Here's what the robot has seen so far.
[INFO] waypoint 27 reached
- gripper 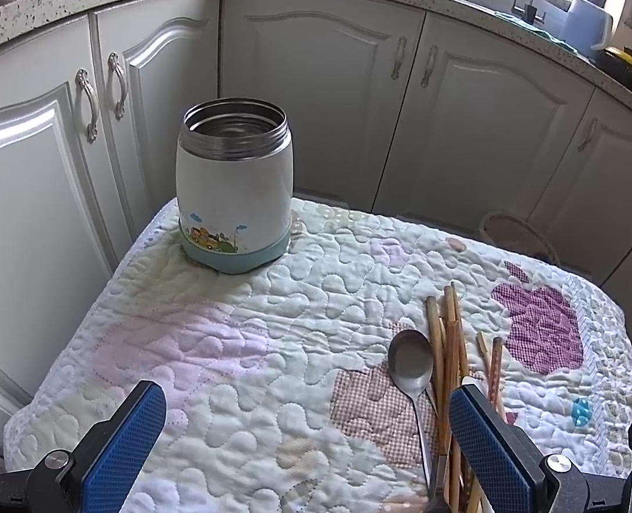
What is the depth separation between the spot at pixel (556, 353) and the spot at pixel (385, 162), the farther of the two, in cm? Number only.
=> 62.1
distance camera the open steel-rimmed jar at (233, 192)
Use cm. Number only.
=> 25.3
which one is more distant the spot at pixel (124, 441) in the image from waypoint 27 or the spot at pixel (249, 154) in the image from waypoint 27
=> spot at pixel (249, 154) in the image from waypoint 27
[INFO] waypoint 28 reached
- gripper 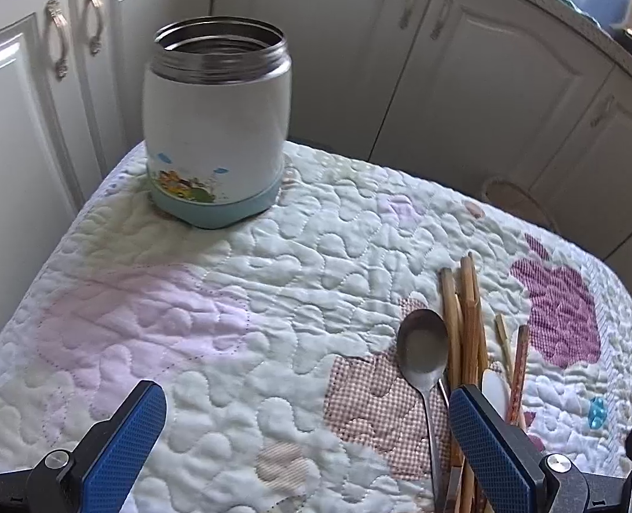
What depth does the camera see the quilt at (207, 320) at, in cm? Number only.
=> 20.4
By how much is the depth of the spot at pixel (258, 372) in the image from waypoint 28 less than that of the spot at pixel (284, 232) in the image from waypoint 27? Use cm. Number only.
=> 12.5
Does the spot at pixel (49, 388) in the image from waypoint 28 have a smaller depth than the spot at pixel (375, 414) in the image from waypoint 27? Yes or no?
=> yes
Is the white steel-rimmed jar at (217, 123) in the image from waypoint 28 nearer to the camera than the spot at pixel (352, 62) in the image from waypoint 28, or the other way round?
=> white steel-rimmed jar at (217, 123) in the image from waypoint 28
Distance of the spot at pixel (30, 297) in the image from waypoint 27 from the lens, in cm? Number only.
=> 34.3
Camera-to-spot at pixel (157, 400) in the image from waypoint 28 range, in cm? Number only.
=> 9.8
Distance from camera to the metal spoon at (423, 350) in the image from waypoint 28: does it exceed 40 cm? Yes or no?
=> no
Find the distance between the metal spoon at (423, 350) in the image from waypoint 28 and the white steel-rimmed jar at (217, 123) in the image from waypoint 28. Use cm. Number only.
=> 18.4
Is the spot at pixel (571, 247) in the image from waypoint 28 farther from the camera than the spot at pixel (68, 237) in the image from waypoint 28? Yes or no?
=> yes
